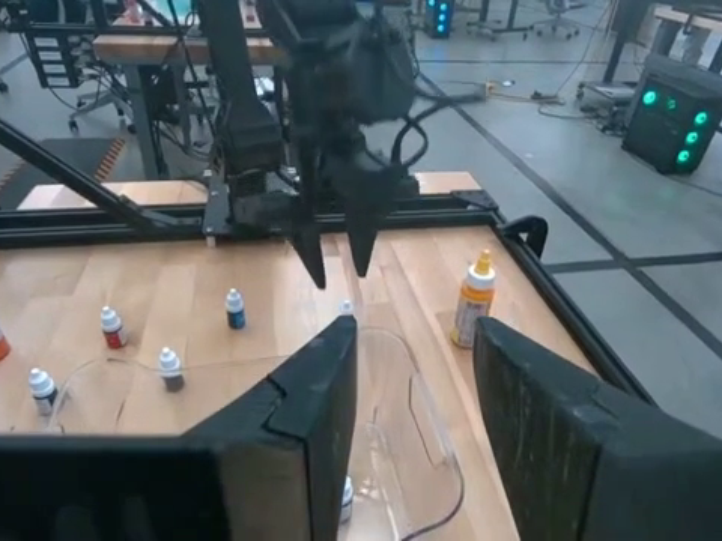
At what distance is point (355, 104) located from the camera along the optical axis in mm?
387

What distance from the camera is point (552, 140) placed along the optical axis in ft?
12.506

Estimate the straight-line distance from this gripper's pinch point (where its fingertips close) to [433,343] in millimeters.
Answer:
450

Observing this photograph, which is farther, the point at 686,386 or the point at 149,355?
the point at 686,386

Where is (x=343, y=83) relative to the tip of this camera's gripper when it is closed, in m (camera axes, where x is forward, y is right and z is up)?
(0.274, -0.025, 0.166)

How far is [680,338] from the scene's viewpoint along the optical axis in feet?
6.358

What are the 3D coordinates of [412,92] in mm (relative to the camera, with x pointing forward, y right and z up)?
(398, 43, 146)

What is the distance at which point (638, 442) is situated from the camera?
0.056 m

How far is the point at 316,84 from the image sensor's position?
40.4 cm

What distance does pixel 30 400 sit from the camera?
0.456 meters

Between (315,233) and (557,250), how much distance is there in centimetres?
225.7

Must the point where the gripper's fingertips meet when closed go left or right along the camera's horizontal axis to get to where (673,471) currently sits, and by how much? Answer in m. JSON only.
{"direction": "right", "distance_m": 0.017}

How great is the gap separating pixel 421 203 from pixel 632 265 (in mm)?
2018

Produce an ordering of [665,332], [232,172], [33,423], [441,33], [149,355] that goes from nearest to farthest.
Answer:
1. [33,423]
2. [149,355]
3. [232,172]
4. [665,332]
5. [441,33]

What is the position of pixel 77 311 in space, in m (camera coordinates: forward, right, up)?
(0.560, -0.325, -0.047)

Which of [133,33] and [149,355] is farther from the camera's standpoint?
[133,33]

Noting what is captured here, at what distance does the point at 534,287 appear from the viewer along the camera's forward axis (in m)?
0.642

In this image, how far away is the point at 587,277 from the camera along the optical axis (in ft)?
7.444

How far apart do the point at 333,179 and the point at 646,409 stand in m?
0.394

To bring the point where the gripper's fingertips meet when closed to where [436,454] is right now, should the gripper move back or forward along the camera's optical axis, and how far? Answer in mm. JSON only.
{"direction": "forward", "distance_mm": 323}

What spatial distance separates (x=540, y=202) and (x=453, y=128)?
1.281 meters

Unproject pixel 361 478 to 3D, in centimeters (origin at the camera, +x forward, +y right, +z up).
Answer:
(41.0, 0.1, -17.5)

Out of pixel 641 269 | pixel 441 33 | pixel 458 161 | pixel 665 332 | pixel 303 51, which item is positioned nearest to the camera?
pixel 303 51

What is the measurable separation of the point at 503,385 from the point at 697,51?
187.36 inches

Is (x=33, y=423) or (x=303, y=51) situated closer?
(x=303, y=51)

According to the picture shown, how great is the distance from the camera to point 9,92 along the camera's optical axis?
3.394 metres

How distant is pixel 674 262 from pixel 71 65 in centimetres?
292.3
